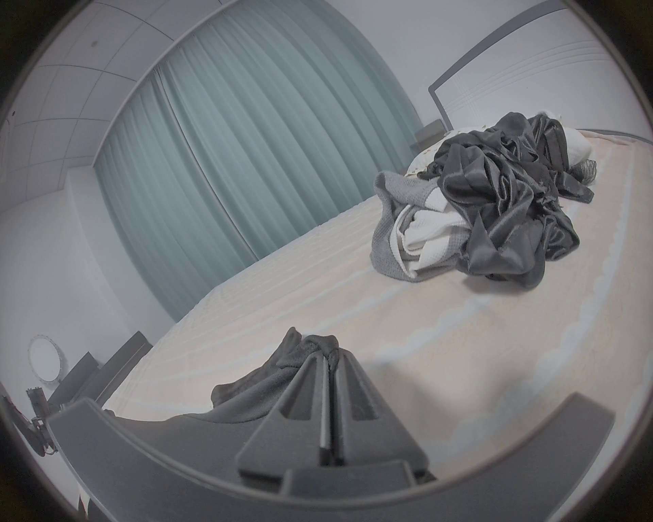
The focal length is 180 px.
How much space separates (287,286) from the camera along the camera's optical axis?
15.14 inches

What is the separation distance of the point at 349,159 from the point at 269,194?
65.9 centimetres

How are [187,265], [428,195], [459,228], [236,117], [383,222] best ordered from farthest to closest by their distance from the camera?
[187,265], [236,117], [383,222], [428,195], [459,228]

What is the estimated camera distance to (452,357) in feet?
0.312

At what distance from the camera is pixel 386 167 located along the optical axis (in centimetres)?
122.1

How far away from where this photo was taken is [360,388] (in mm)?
60

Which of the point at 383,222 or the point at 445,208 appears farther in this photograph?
the point at 383,222

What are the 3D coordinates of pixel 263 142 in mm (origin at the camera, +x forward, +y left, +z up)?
(1131, 477, 888)

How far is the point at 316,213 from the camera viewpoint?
1324mm

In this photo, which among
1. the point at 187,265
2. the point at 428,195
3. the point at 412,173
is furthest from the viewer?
the point at 187,265

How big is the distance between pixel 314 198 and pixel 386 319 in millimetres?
1248

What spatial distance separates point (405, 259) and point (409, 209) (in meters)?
0.060

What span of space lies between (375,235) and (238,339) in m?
0.288

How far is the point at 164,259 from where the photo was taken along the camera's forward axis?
1472mm

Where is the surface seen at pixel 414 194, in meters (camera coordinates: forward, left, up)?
(0.176, -0.097, 0.073)

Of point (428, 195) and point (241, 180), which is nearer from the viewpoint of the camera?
point (428, 195)

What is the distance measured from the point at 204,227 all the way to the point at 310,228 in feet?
3.158

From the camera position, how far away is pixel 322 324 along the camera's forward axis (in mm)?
207

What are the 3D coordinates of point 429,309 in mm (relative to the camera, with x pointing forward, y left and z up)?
(143, -93, -44)

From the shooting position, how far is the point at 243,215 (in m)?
1.331

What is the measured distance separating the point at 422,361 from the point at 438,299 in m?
0.064

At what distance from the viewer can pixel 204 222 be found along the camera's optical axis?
4.418ft
